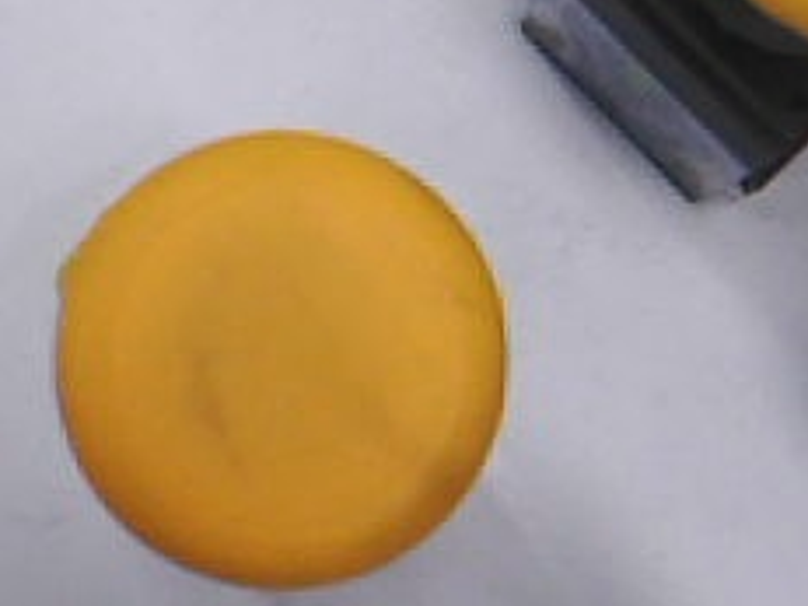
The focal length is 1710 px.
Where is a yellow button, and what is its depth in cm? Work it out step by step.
Pixel: (278, 327)
Edge pixels: (281, 134), (281, 586)
Size in pixels = 586 − 134 = 452 px
Actual size ≈ 3.8 cm
Depth = focal length × actual size ÷ size in pixels = 1710 × 3.8 ÷ 452 = 14.4 cm
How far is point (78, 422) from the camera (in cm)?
14.2
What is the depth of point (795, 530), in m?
0.21
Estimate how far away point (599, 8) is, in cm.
19.2
